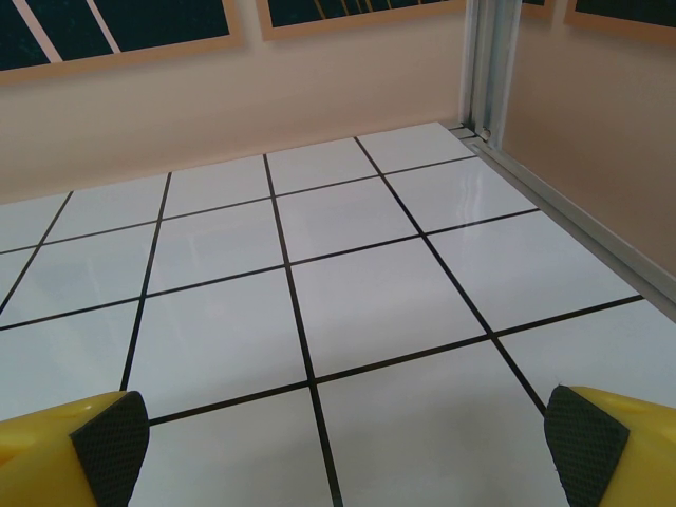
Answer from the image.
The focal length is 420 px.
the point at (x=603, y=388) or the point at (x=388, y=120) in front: The point at (x=603, y=388)
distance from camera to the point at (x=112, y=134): 0.43 meters
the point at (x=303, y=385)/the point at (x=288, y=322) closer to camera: The point at (x=303, y=385)
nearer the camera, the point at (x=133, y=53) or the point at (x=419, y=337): The point at (x=419, y=337)
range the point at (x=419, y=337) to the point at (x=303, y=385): 0.07 meters
